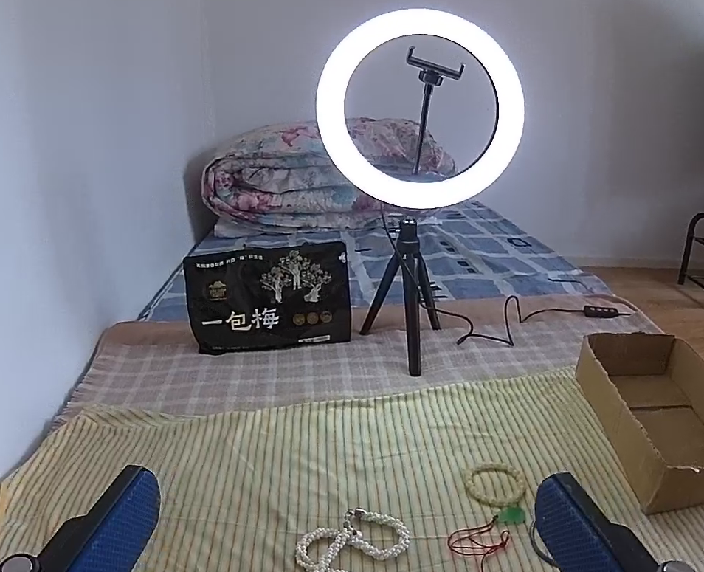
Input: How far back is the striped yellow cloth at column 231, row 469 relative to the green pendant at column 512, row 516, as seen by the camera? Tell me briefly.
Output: Something like 0.068 metres.
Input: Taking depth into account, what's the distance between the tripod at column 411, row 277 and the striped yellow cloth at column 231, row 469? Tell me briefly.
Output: About 0.334 metres, straight-line.
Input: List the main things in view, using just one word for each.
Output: Light, tripod, bag, quilt, bed, cloth, box, necklace, bracelet, pendant, cable, gripper
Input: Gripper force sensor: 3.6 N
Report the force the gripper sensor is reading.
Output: The gripper force sensor reads 3.6 N.
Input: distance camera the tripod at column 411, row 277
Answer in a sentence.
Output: It's 0.604 metres away.
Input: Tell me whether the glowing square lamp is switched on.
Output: It's on, but it's round, not square.
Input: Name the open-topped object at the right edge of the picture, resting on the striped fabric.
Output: A cardboard box
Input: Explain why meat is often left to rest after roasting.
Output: Resting lets the juices settle back into the meat, so less runs out when it is cut.
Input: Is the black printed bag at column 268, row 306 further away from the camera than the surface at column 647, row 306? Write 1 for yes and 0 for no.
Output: 0
